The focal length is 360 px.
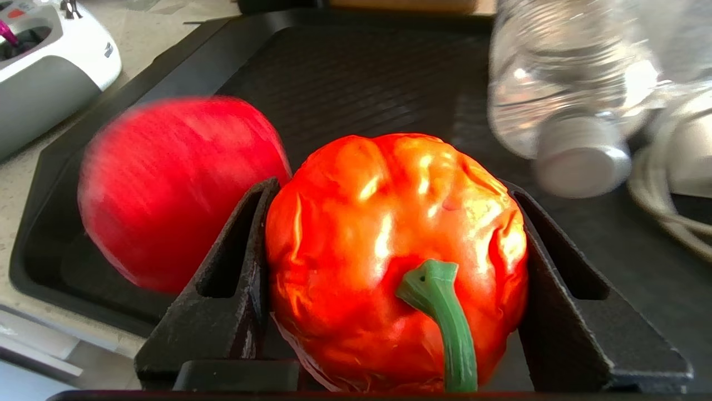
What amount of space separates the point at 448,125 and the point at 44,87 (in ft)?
0.957

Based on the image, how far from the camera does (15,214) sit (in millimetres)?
215

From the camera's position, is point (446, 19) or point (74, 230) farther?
point (446, 19)

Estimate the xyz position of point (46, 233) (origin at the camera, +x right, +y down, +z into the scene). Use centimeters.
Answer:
(-16.7, 1.8, 19.0)

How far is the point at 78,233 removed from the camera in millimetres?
203

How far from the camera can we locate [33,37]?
281 mm

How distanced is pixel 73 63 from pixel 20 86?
0.123ft

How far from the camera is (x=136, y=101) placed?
247 mm

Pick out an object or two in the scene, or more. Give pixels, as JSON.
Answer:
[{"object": "orange-red pepper", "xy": [389, 239]}, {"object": "clear bottle", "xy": [567, 101]}, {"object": "red apple", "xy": [172, 189]}, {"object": "black tray", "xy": [356, 72]}]

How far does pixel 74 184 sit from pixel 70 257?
4.3 cm

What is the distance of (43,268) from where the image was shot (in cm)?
18.3

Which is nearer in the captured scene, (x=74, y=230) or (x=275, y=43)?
(x=74, y=230)

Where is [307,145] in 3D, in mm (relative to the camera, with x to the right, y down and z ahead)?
(-33, -37, 240)

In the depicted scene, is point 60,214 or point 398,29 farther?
point 398,29

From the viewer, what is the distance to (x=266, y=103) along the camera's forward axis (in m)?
0.275

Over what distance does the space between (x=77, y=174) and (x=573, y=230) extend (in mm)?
278

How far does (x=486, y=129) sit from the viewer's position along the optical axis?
232 millimetres

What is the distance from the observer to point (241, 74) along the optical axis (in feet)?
1.011
